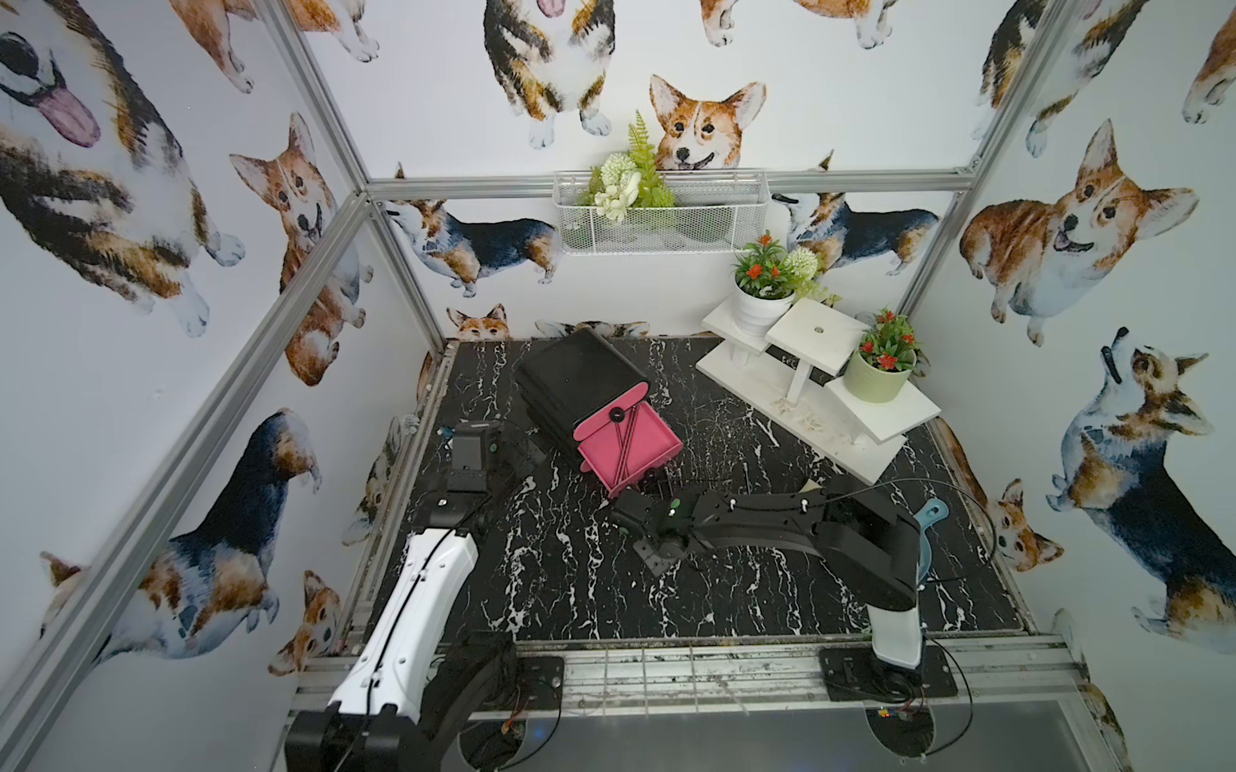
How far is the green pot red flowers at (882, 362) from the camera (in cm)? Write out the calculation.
Endpoints: (858, 342), (907, 382)
Actual size ≈ 10.8 cm
Size in the image = √((907 - 858)² + (382 - 342)²) = 63 px
Focal length ≈ 480 px
Distance = focal length · actual size / size in the image = 480 · 10.8 / 63 = 82.3 cm
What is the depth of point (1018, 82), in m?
0.824
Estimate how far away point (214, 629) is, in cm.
60.9
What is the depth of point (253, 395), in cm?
63.2
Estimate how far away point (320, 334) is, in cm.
81.5
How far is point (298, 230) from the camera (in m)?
0.772
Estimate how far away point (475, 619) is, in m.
0.820
